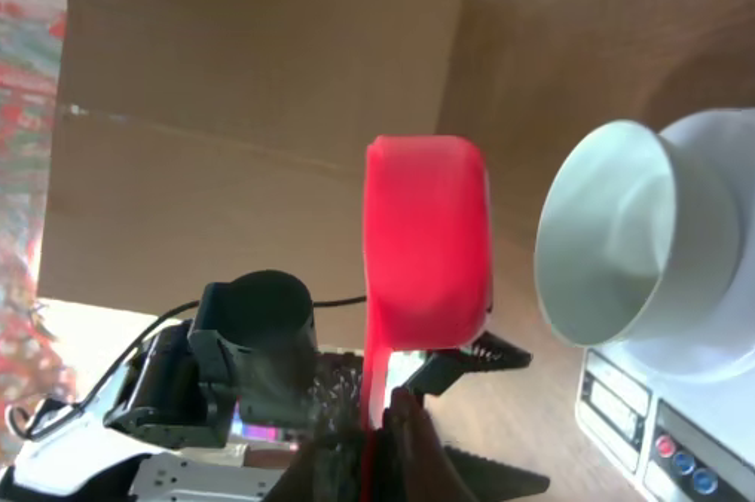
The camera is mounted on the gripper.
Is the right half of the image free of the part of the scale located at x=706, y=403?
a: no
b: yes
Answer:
a
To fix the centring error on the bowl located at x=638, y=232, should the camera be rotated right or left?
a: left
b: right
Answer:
b
